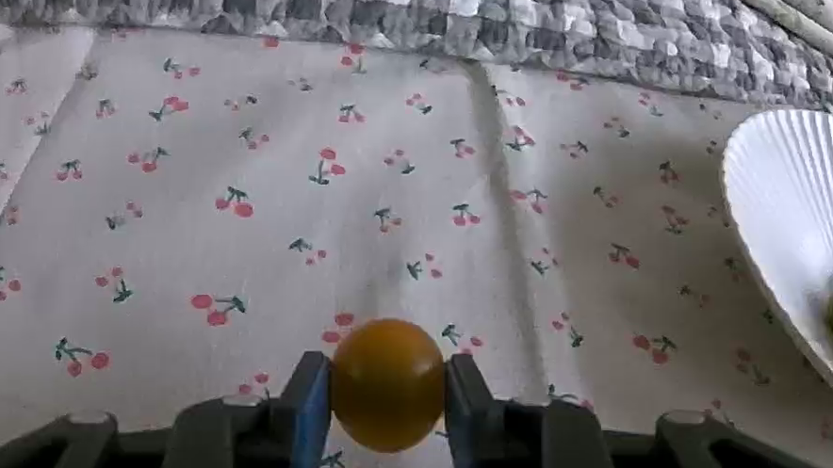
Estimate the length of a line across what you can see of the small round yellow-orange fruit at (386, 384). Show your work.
Physical span ≈ 2.9 cm
Edges: (386, 319), (386, 453)
Span in pixels = 453 − 319 = 134 px
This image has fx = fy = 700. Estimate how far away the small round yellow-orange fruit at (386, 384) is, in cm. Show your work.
Depth = focal length × physical span / span in pixels = 700 × 2.9 / 134 = 15.1 cm
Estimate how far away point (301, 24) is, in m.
0.332
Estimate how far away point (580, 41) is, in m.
0.353
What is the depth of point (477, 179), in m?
0.290
